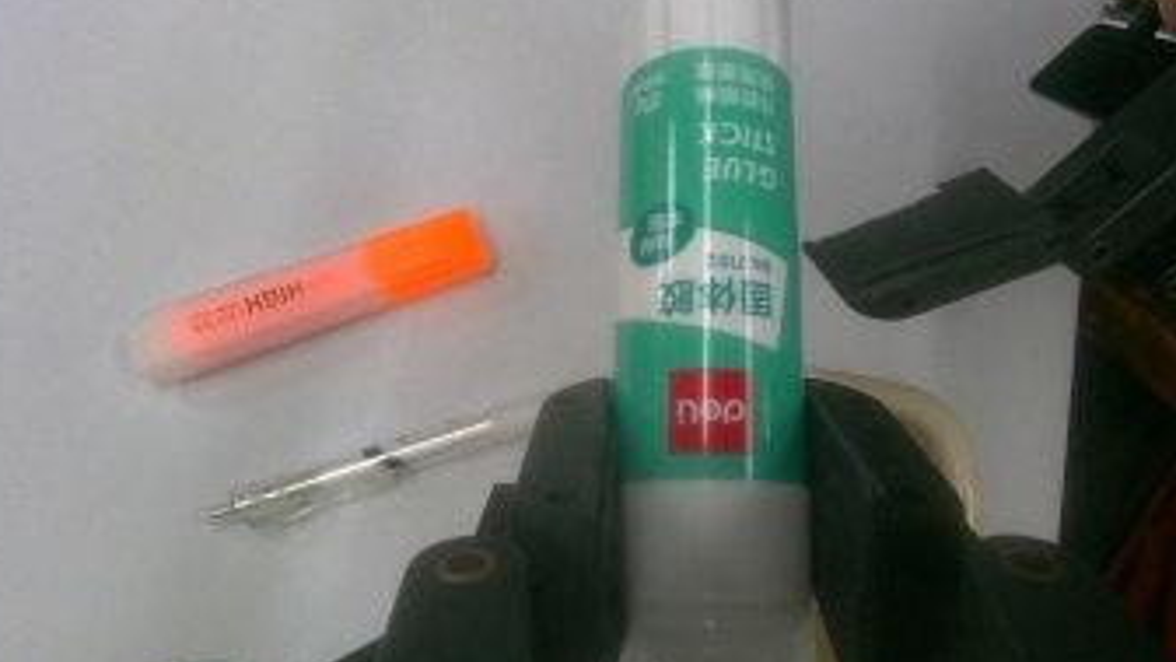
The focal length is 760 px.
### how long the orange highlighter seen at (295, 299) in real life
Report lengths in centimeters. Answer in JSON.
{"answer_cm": 12.1}

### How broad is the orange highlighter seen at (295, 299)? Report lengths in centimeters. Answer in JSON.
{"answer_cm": 2.4}

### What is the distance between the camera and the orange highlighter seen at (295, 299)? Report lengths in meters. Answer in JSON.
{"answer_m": 0.252}

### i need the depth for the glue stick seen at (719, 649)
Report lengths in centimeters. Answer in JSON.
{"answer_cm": 7.8}

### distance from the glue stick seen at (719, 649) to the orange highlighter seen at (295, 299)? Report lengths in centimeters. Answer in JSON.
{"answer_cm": 22.0}

